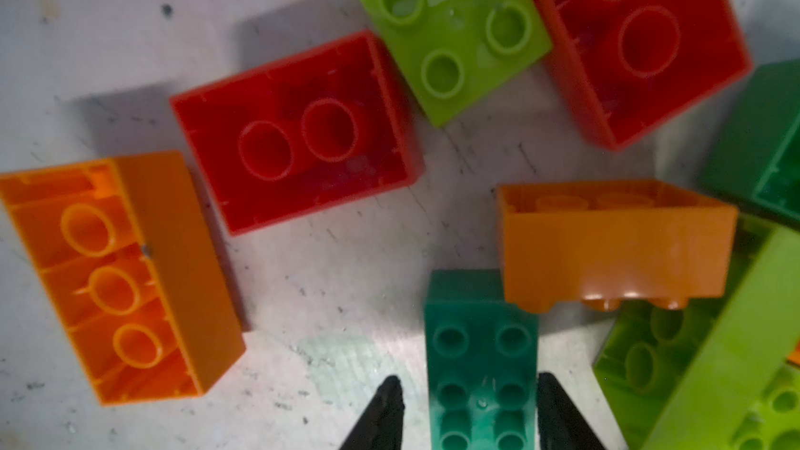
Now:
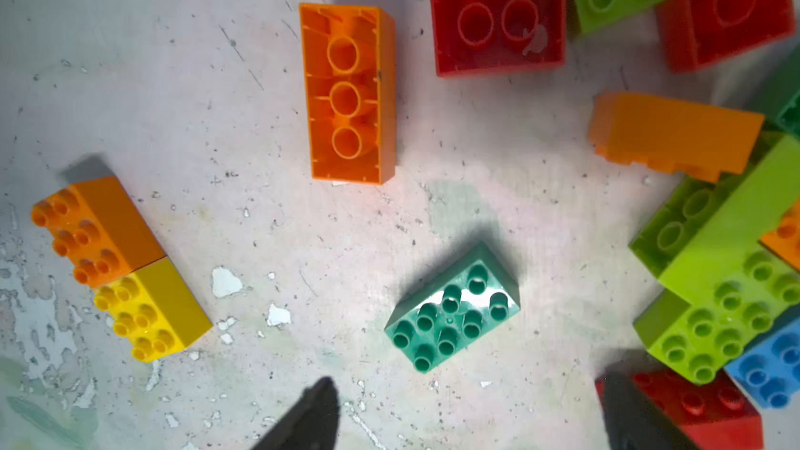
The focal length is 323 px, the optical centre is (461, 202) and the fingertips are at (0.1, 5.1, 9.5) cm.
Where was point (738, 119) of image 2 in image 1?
[697, 221]
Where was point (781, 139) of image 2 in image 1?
[772, 235]
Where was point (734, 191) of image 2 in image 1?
[717, 321]
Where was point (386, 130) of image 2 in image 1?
[196, 311]
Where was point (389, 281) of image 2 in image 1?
out of view
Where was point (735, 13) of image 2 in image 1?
[654, 60]
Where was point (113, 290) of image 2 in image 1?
out of view
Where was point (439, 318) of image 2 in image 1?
out of view
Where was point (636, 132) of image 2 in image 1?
[548, 272]
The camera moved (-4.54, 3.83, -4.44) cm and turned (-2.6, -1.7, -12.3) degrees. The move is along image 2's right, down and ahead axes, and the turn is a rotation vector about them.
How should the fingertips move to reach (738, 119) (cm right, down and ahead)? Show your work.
In image 1: (697, 221)
Lens distortion: small
Without the rotation = (697, 221) rotated by (2.6, 1.7, 12.3) degrees = (703, 258)
Disparity in y = 258 - 119 = 139 px
Pixels from centre = 258 - 202 = 56 px
Depth = (focal length * move down - pixels from centre * move ahead) / disparity = (323 * 3.83 - 56 * (-4.44)) / 139 = (1237.09 - (-248.64)) / 139 = 1485.73 / 139 = 10.7 cm
Right of the camera: about 9.2 cm
Down from the camera: about -2.6 cm
From the fingertips = (right, down, depth) - fingertips = (9.2, -2.6, 10.7) - (0.1, 5.1, 9.5) = (9.1, -7.7, 1.2) cm
Would the fingertips close on that exact spot? no
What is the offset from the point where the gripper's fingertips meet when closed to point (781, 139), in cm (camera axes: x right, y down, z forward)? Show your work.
In image 1: (772, 235)
Lens distortion: small
Without the rotation = (772, 235) rotated by (2.6, 1.7, 12.3) degrees = (775, 289)
Disparity in y = 289 - 139 = 150 px
Pixels from centre = 289 - 202 = 87 px
Depth = (focal length * move down - pixels from centre * move ahead) / disparity = (323 * 3.83 - 87 * (-4.44)) / 150 = (1237.09 - (-386.28)) / 150 = 1623.37 / 150 = 10.8 cm
Right of the camera = (x - centre x) * depth / focal length = (781 - 461) * 10.8 / 323 = 10.7 cm
Down from the camera = (y - centre y) * depth / focal length = (139 - 202) * 10.8 / 323 = -2.1 cm
From the fingertips = (right, down, depth) - fingertips = (10.7, -2.1, 10.8) - (0.1, 5.1, 9.5) = (10.6, -7.2, 1.3) cm
Would the fingertips close on that exact spot? no
